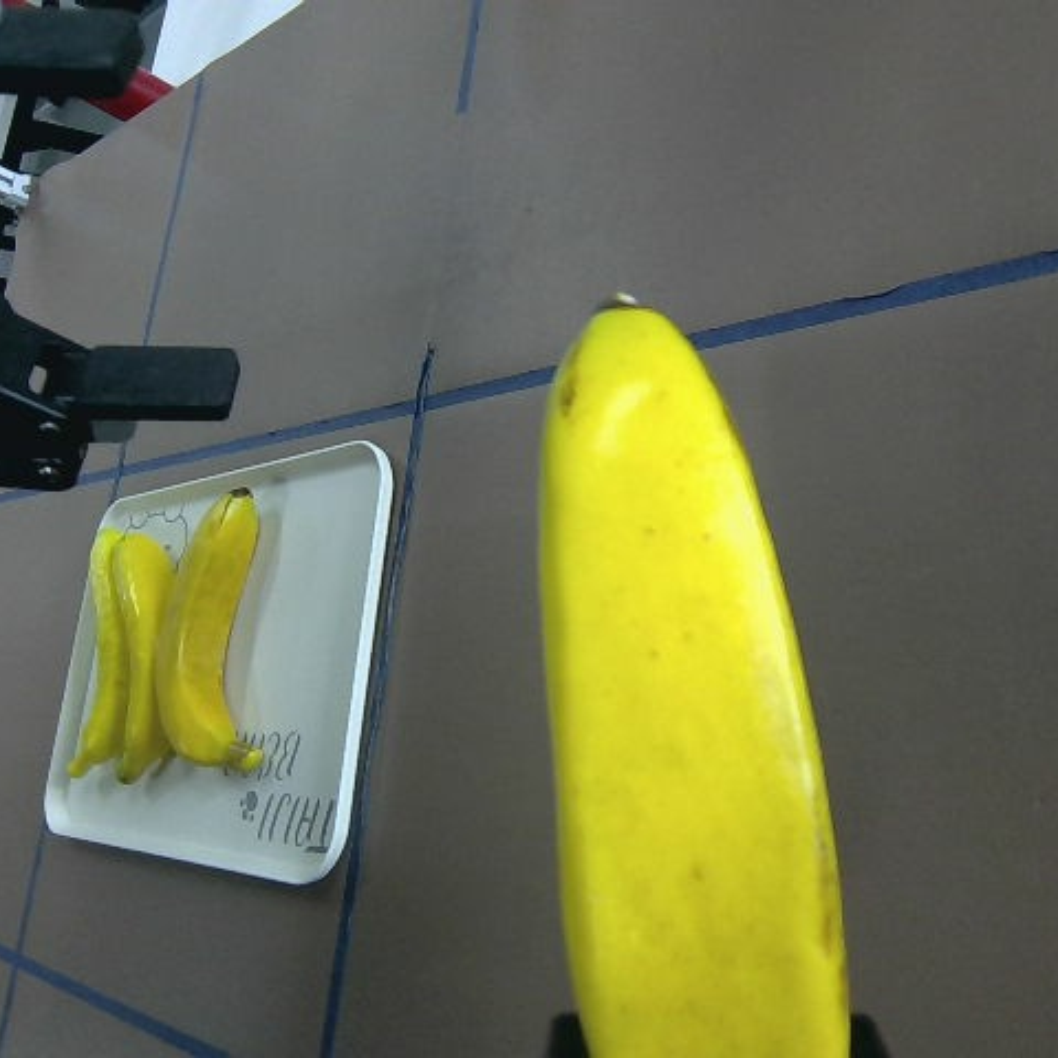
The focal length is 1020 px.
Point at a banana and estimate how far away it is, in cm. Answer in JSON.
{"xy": [697, 854], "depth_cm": 12.0}
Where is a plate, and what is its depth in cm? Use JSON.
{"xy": [276, 821], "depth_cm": 62.2}
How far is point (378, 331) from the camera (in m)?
0.68
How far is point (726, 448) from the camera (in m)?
0.14
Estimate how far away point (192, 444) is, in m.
0.81
